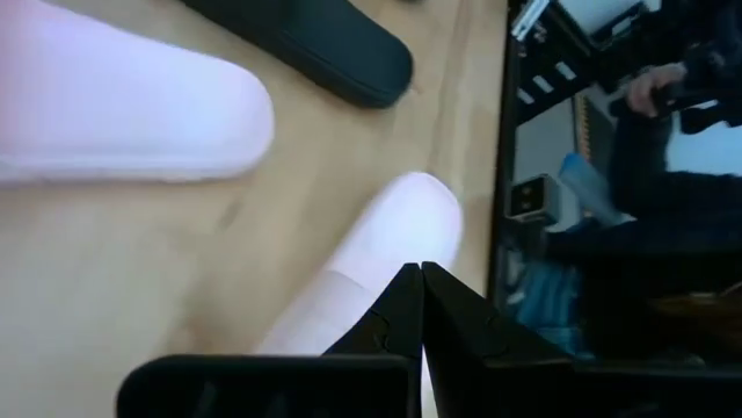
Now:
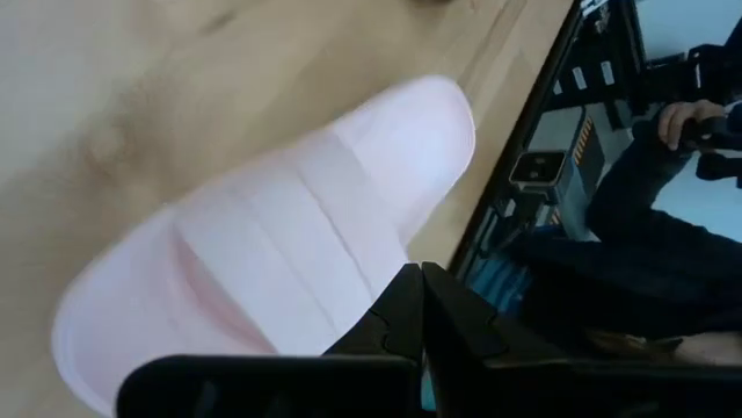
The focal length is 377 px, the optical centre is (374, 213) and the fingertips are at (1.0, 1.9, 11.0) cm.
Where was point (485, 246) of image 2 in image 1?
[513, 276]
